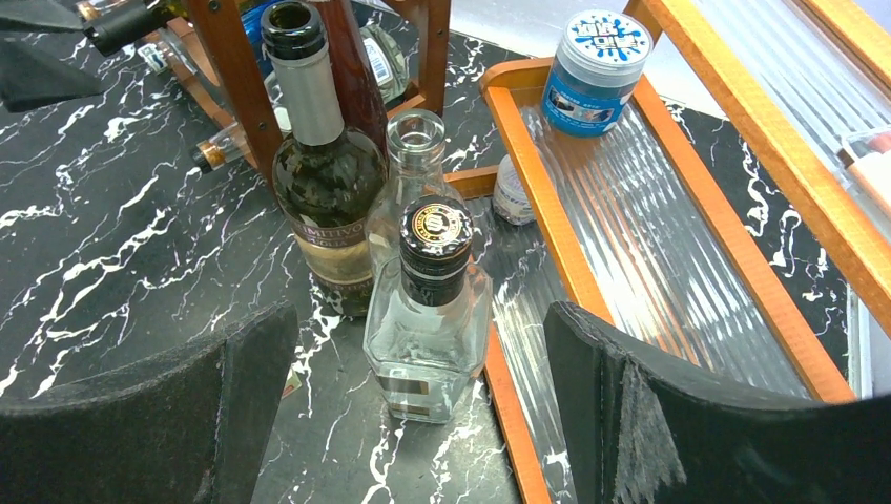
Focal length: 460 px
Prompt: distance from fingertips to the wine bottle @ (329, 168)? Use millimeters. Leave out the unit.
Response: 153

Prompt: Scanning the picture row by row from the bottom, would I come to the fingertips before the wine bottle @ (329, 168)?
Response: yes

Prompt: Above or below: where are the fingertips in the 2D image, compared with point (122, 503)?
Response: above

